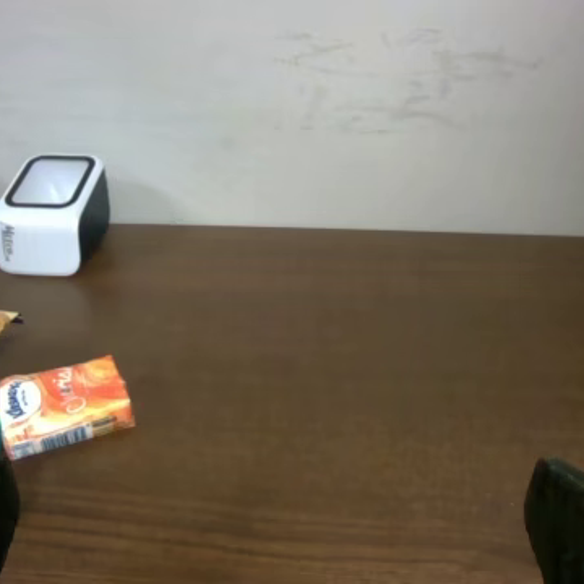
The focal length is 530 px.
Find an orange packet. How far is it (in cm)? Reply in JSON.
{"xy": [64, 407], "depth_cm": 32.0}
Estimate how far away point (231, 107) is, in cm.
57.0
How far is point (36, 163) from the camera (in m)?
0.556
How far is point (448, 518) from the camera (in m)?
0.284
